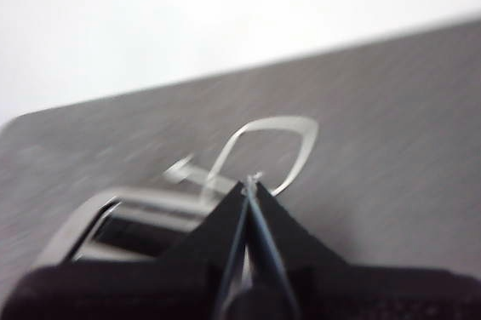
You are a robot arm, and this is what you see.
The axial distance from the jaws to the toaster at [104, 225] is 22.9 cm.
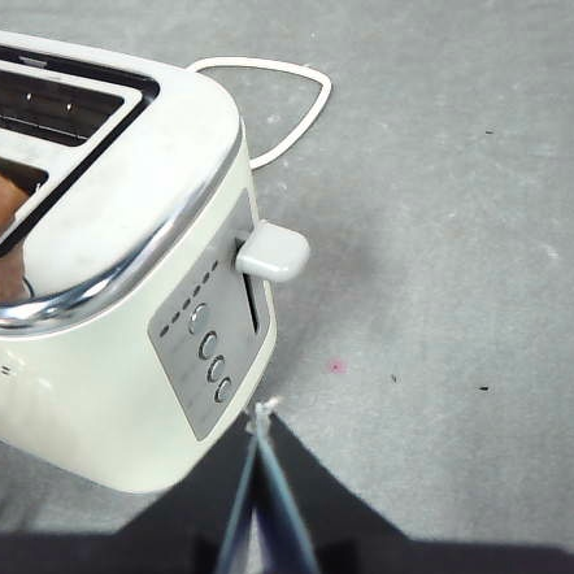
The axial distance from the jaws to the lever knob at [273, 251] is 14.4 cm.
